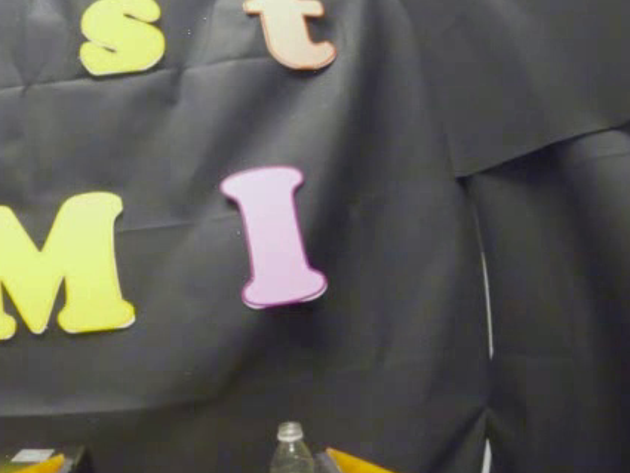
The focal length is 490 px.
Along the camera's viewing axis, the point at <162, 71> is ninety-four centimetres out.
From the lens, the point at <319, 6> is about one hundred seven centimetres away.
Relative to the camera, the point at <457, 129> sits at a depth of one hundred two centimetres.
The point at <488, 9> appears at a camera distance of eighty-four centimetres.
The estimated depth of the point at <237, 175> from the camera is ninety-four centimetres.
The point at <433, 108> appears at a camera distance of one hundred seven centimetres.
